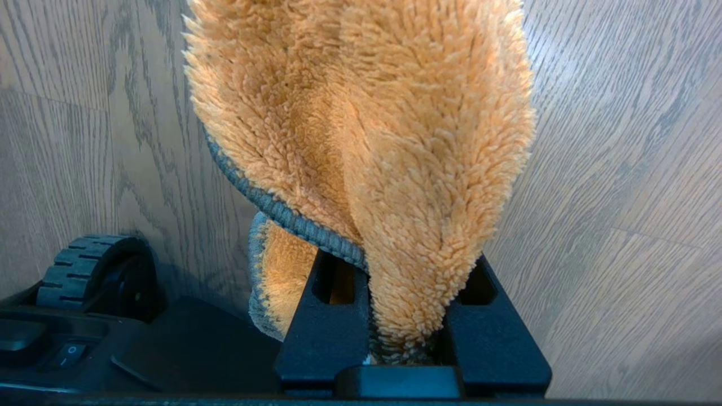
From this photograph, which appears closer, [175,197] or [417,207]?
[417,207]

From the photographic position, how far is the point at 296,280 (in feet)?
0.351

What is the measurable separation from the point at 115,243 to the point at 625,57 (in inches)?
23.87

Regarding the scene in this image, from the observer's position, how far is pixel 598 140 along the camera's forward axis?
40.5 centimetres

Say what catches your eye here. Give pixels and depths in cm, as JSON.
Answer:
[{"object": "orange cloth", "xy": [361, 113], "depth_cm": 6.8}, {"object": "wheel", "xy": [96, 270], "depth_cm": 40.4}, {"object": "floor", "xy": [620, 170], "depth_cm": 42.0}]

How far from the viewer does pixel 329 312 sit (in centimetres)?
7.7

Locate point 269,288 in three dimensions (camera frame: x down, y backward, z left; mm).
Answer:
(25, -108, 27)

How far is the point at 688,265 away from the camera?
1.561ft

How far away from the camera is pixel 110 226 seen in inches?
19.32

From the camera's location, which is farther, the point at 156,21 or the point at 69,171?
the point at 69,171

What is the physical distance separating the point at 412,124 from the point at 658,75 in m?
0.451

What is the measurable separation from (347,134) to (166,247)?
1.679 feet

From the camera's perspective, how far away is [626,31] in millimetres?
357

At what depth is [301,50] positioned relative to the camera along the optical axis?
0.067 meters

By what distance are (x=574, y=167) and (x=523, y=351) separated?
1.374 ft

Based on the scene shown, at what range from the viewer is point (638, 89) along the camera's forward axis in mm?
380

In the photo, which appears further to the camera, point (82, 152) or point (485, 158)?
point (82, 152)

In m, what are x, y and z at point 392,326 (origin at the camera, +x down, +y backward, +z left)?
(0.025, -0.076, -0.007)
